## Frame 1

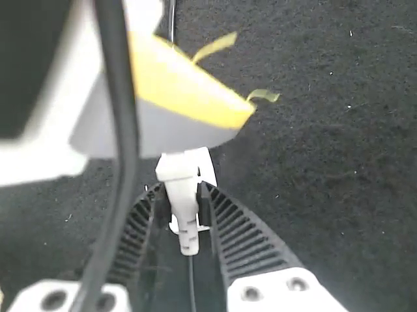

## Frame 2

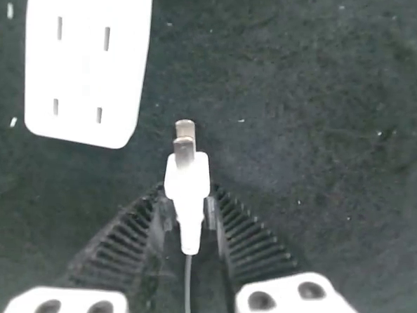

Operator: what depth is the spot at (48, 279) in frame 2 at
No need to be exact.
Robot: 14 centimeters
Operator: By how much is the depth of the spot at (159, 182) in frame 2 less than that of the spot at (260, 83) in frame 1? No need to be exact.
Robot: 9 centimeters
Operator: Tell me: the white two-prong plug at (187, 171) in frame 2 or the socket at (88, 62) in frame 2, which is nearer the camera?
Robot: The socket
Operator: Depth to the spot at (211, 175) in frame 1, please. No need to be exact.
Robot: 17 centimeters
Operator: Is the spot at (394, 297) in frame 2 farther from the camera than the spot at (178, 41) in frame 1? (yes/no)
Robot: No
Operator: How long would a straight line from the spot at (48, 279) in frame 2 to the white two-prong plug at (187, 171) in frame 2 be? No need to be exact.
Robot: 8 centimeters
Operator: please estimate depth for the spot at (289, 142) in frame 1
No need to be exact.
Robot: 19 centimeters
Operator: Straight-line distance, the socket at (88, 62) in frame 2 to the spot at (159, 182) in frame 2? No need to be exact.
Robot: 5 centimeters
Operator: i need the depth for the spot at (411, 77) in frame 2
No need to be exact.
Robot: 11 centimeters
